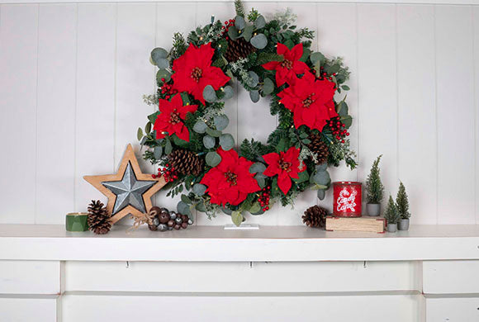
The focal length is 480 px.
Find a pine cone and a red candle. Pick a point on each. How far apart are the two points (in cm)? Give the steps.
Pine cone: pixel (186, 162), depth: about 145.7 cm
Red candle: pixel (347, 199), depth: about 149.1 cm
Gap in the image plane: about 50.5 cm
Depth gap = 149.1 - 145.7 = 3.4 cm
Straight-line distance = sqrt(gap in the image plane^2 + depth gap^2) = sqrt(50.5^2 + 3.4^2) = 50.6 cm
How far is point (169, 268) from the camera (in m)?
1.466
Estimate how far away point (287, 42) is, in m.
1.508
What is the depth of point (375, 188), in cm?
154.0
